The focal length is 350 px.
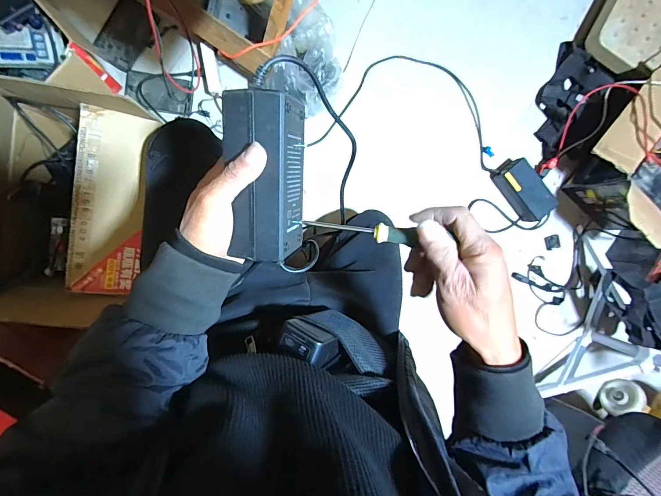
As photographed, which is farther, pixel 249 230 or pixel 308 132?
pixel 308 132

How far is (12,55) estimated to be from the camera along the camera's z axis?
67.8 centimetres

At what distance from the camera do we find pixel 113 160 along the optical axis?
0.574 m

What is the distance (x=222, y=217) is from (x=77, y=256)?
1.347 feet

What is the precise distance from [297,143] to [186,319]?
0.642 ft

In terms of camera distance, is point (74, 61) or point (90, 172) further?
point (74, 61)

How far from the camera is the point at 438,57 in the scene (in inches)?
40.20

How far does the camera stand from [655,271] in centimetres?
83.9

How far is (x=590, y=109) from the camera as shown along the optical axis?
0.909 meters

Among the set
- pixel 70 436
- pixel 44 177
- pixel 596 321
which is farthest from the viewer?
pixel 596 321

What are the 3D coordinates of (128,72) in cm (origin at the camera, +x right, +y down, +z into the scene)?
(-48.7, -42.2, 83.4)

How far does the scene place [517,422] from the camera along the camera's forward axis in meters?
0.306

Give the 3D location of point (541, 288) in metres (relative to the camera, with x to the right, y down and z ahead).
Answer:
(0.611, 0.117, 1.002)

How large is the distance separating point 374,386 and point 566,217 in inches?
35.88

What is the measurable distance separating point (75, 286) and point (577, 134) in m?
1.207

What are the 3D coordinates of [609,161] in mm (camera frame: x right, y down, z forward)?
(636, -198, 790)

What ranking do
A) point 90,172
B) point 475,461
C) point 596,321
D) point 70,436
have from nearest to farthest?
1. point 70,436
2. point 475,461
3. point 90,172
4. point 596,321

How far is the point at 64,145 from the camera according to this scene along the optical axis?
678mm

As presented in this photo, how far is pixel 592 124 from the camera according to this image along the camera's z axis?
2.963 ft

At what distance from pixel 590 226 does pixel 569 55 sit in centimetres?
46.0

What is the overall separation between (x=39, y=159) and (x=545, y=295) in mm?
1249

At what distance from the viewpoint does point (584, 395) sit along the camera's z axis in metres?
1.071

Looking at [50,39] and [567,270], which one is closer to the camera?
[50,39]
